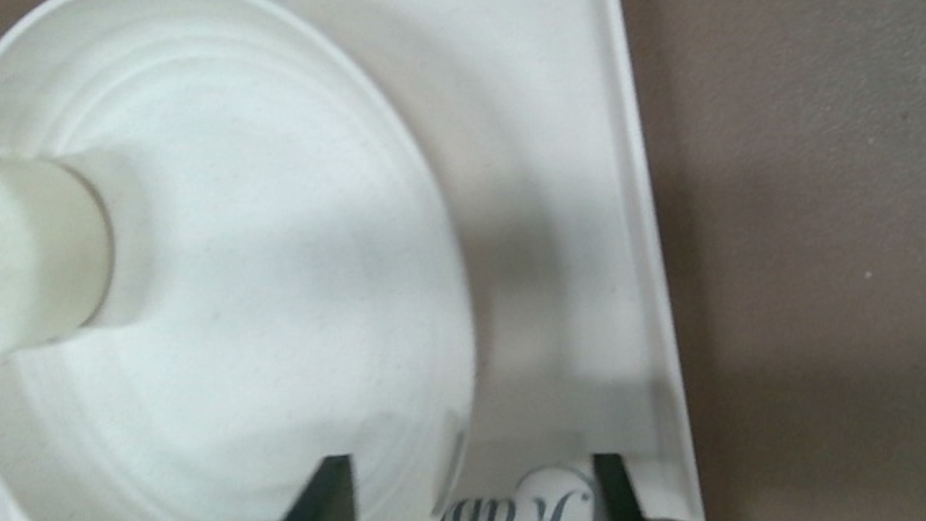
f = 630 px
Input: Which edge of the photo, right or left, is the bun farther from?
Output: right
Input: Is the statement 'the bun is to the left of the gripper, as the camera sees it' false or true?
Output: true
Input: Turn this picture through a full turn: is the plate seen at x=267, y=299 then on the right or left of it?
Output: left
